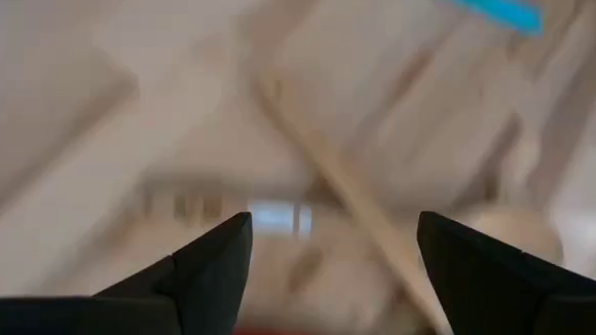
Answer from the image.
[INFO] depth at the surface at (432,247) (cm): 9.5
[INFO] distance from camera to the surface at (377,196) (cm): 24.8
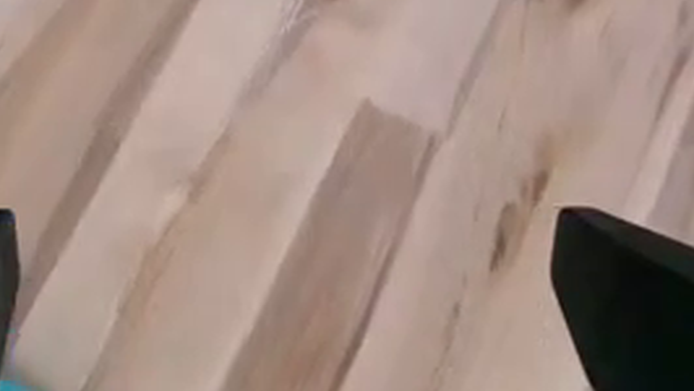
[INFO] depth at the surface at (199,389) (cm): 36.1
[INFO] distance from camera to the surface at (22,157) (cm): 37.3
